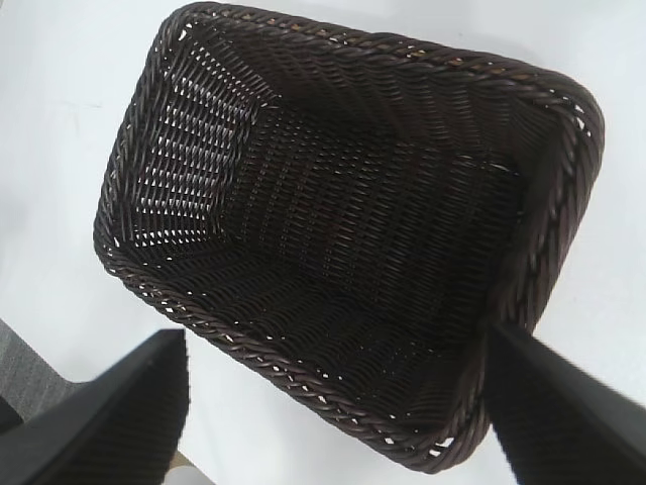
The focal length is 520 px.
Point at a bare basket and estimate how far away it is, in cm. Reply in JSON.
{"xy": [343, 254], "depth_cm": 36.7}
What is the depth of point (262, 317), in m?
0.316
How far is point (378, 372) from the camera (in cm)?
28.6
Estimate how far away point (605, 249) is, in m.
0.302
